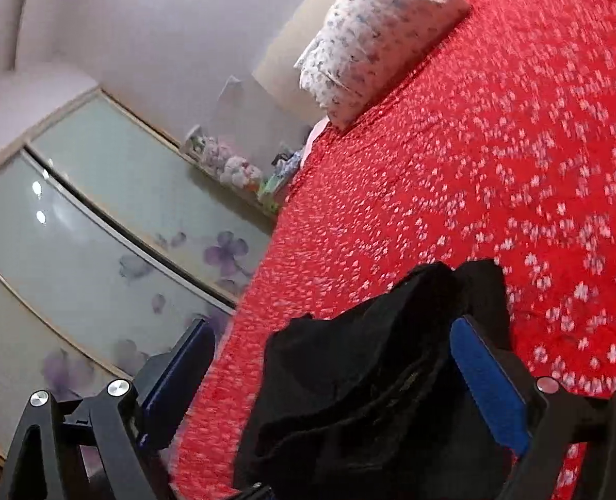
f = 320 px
<question>Based on this photo, what's the distance between pixel x=118, y=399 and pixel x=182, y=129? Measure in inches. Format: JSON</question>
<answer>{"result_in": 99.4}</answer>
<question>Depth estimate for pixel x=224, y=380, please. Measure in inches. Format: JSON</question>
<answer>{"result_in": 26.4}</answer>
<question>depth of pixel x=182, y=129
Measure in inches. Format: JSON</question>
<answer>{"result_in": 86.9}</answer>
<question>More than 6 in between the camera and pixel x=533, y=173? Format: JSON</question>
<answer>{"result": true}</answer>
